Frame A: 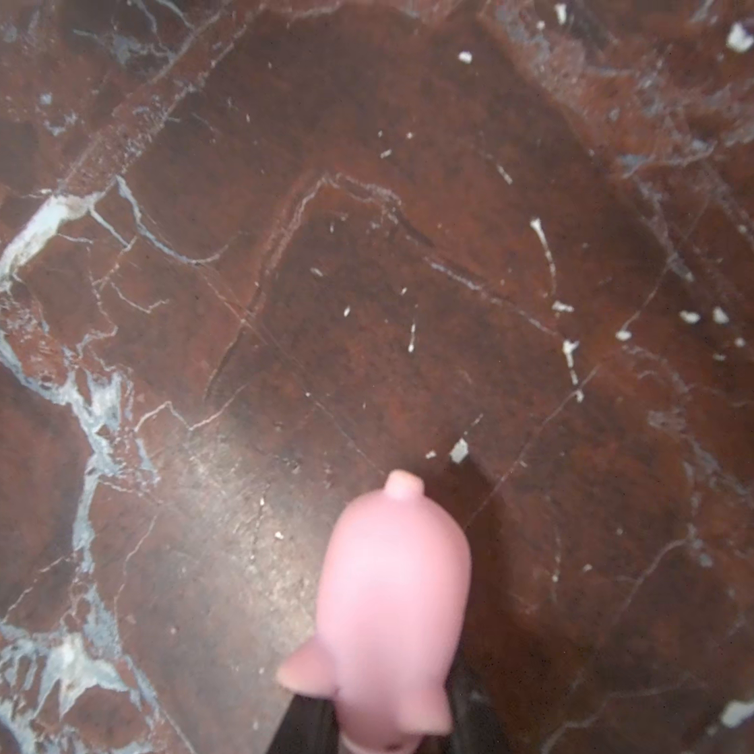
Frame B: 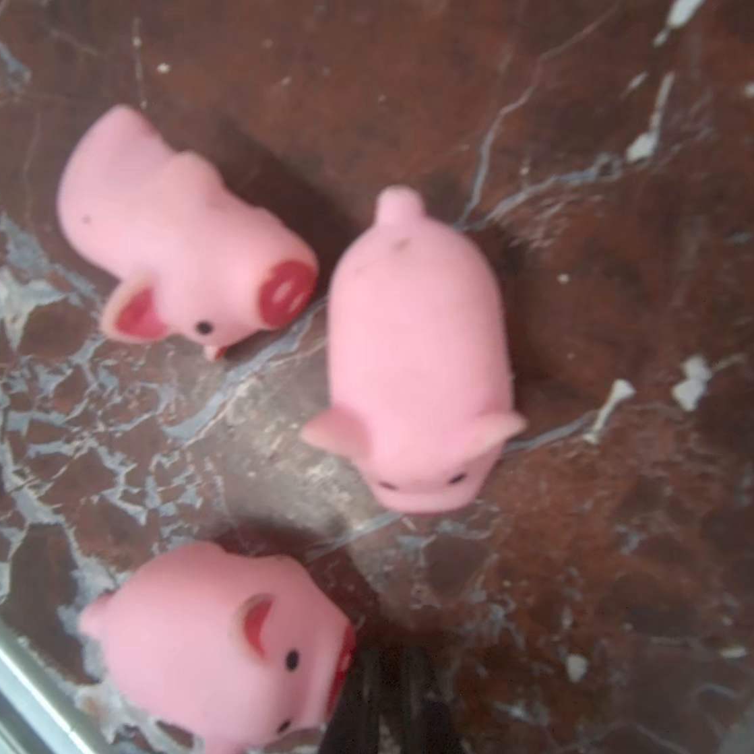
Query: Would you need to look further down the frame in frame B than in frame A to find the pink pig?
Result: No
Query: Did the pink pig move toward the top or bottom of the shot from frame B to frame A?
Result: Bottom
